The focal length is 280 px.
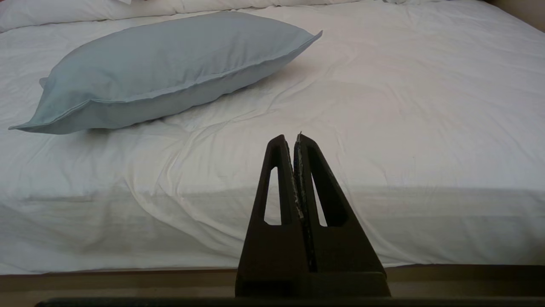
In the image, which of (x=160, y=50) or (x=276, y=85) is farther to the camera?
(x=276, y=85)

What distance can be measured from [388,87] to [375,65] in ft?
0.376

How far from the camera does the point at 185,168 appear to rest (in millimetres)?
494

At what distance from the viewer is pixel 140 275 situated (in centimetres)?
63.9

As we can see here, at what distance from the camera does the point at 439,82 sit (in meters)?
0.641

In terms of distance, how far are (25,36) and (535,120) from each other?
1.575m

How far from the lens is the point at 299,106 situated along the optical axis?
0.598 meters

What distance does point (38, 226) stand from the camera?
532 millimetres

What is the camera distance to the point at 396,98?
0.600 metres

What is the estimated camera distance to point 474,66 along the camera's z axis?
68.4 cm

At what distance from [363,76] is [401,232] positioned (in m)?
0.383

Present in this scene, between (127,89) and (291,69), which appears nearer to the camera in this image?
(127,89)

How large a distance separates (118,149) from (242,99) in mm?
277

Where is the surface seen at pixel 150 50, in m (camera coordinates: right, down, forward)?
(-0.225, -0.193, 0.502)

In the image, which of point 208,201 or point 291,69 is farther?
point 291,69

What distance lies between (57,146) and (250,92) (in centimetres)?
41.2

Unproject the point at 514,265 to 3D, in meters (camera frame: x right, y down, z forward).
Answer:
(0.491, 0.221, 0.544)

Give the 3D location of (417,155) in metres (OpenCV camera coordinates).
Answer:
(0.256, 0.001, 0.480)

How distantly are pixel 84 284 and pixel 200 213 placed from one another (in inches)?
15.76

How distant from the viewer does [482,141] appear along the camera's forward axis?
49.0 cm

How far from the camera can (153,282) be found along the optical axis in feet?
2.083
